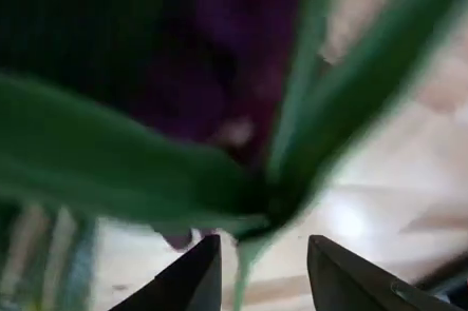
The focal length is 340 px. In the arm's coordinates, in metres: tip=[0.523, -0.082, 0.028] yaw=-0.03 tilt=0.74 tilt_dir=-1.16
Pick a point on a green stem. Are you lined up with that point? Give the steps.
Green stem: at (241, 279)
Where the gripper would land, going straight down: (252, 224)
Error right in the image ≈ 0.001 m
Error up in the image ≈ -0.090 m
Image right, in the arm's axes = (cos(yaw), sin(yaw)) = (cos(-0.03), sin(-0.03)) = (1.000, -0.030)
Image up, in the arm's axes = (-sin(yaw), cos(yaw)) = (0.030, 1.000)
Move = error right × image right + error up × image up = 0.001 × (1.000, -0.030) + (-0.090) × (0.030, 1.000) = (-0.002, -0.090) m
New position = tip + move = (0.523, -0.082) + (-0.002, -0.090) = (0.521, -0.172) m
Distance to move = √((-0.002)² + (-0.090)²) = 0.090 m
Lined up (within 0.02 m)? 0.090 ≥ 0.02, so no
